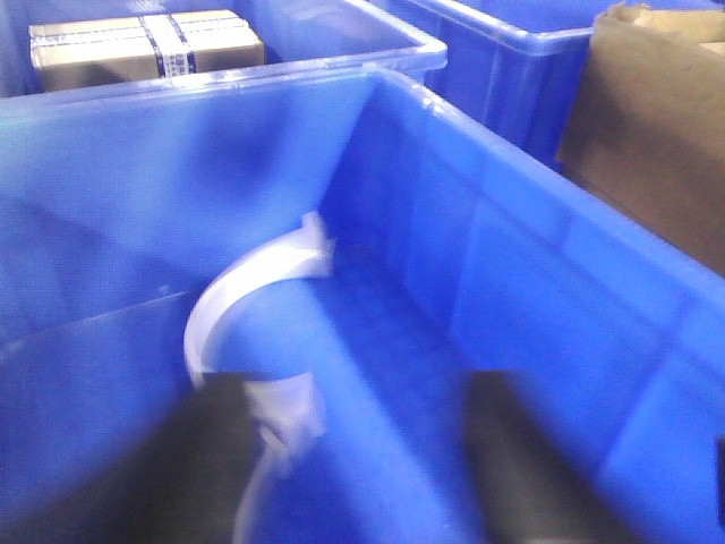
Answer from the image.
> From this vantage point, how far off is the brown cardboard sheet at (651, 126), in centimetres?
47.5 centimetres
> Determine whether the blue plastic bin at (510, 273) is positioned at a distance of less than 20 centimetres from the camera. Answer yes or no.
No
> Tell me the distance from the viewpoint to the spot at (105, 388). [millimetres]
375 millimetres
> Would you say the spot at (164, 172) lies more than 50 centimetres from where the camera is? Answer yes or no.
No
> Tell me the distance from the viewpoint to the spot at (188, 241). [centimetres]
42.1 centimetres
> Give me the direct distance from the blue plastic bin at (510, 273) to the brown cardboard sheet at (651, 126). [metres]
0.240 metres
